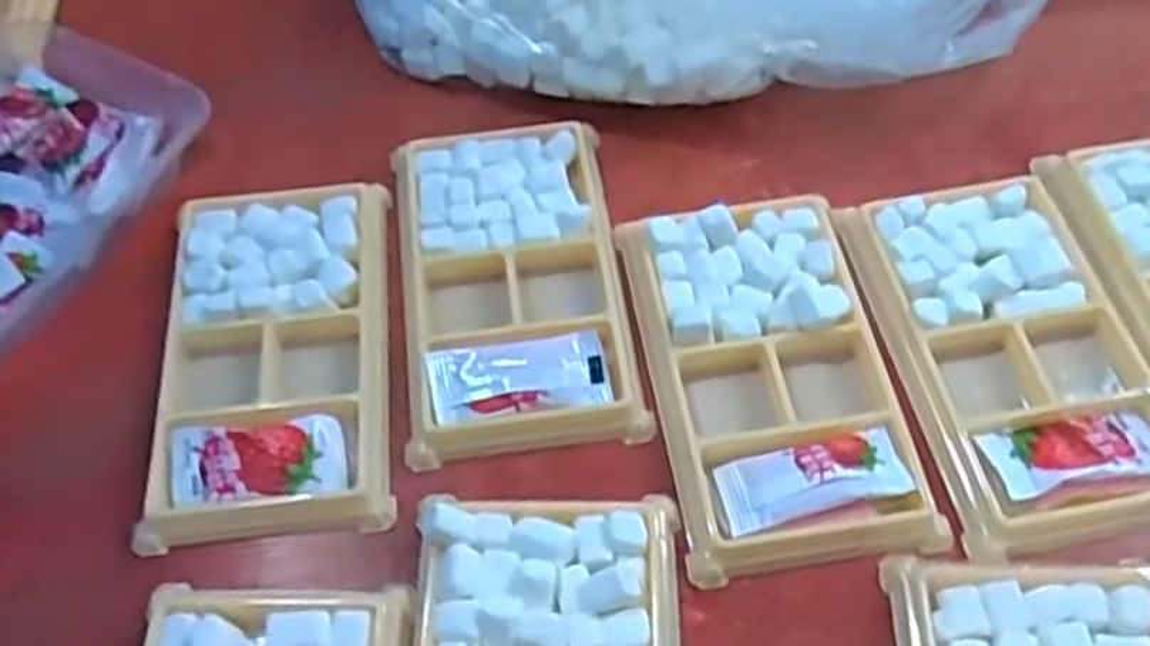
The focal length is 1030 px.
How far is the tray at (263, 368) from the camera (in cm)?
35.1
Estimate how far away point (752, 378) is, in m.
0.33
